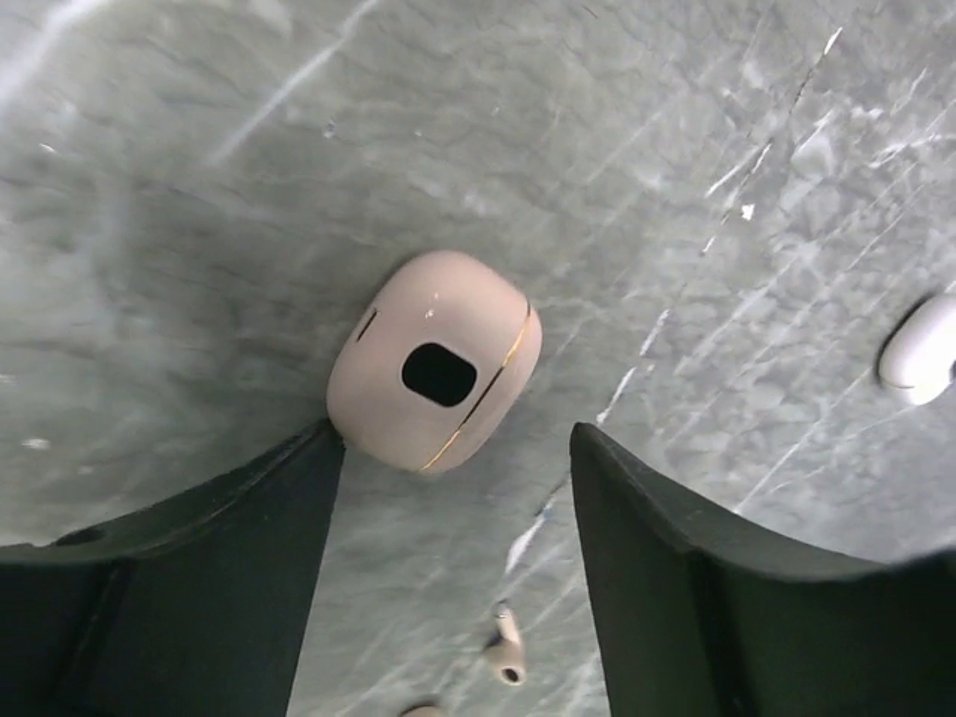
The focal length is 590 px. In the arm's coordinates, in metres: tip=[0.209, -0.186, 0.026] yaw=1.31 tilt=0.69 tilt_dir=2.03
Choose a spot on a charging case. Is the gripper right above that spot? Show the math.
Charging case: pixel (436, 362)
Spot straight below the gripper: (452, 431)
Offset right in the picture ~ -0.007 m
Offset up in the picture ~ 0.024 m
Picture right, in the arm's axes = (cos(yaw), sin(yaw)) = (cos(1.31), sin(1.31)) = (0.258, 0.966)
Picture up, in the arm's axes = (-sin(yaw), cos(yaw)) = (-0.966, 0.258)
Move = offset right * picture right + offset up * picture up = -0.007 * (0.258, 0.966) + 0.024 * (-0.966, 0.258) = (-0.025, -0.001) m
Goal = tip + move = (0.209, -0.186) + (-0.025, -0.001) = (0.184, -0.187) m
Distance to move = sqrt((-0.025)**2 + (-0.001)**2) = 0.025 m
Lined up (within 0.02 m)? 0.025 >= 0.02, so no
